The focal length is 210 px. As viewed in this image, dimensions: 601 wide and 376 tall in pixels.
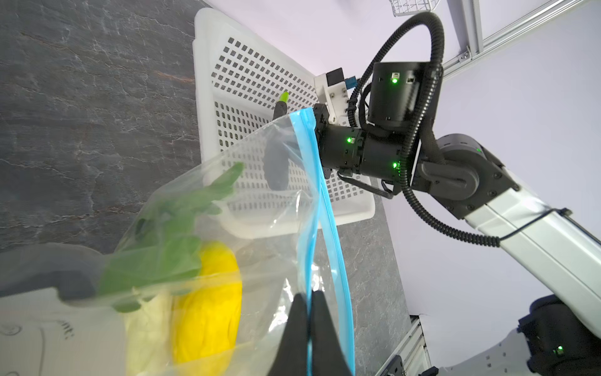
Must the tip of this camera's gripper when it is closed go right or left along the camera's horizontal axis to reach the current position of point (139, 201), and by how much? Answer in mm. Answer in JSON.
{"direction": "left", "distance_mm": 185}

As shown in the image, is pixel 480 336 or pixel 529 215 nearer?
pixel 529 215

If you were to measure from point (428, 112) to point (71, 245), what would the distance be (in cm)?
35.8

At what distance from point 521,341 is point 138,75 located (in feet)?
1.99

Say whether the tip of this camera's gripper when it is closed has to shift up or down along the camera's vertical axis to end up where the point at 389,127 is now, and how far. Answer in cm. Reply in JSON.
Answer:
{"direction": "up", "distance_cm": 11.0}

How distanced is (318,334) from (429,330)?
2.795 ft

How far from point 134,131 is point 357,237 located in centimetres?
50.5

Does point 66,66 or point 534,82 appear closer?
point 66,66

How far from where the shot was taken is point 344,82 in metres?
0.31

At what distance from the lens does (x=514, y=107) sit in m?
0.61

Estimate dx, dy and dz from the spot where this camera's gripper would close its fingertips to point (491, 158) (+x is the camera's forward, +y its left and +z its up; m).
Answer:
(0.119, -0.190, 0.076)

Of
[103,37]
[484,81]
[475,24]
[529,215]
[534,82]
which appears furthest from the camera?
[484,81]

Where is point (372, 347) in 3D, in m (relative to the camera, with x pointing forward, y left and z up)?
(0.480, -0.156, -0.344)

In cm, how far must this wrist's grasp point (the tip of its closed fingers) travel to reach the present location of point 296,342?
2.8

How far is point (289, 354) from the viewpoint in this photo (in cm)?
6.3

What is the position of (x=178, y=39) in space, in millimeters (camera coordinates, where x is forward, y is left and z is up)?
(332, 198, 214)

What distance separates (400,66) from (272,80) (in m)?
0.22

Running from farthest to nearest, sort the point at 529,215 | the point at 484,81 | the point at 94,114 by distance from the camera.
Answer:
the point at 484,81 > the point at 94,114 > the point at 529,215

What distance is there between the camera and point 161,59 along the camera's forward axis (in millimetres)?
302

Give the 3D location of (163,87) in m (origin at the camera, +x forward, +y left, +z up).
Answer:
(0.293, 0.196, 0.126)

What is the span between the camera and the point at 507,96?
61.7cm

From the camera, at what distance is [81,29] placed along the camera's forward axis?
243 mm

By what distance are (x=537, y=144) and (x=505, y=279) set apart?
1.169ft

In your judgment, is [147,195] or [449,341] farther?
[449,341]

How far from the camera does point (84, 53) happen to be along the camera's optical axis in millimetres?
238

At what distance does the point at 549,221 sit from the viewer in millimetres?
205

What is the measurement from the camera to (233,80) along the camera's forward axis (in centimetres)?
33.1
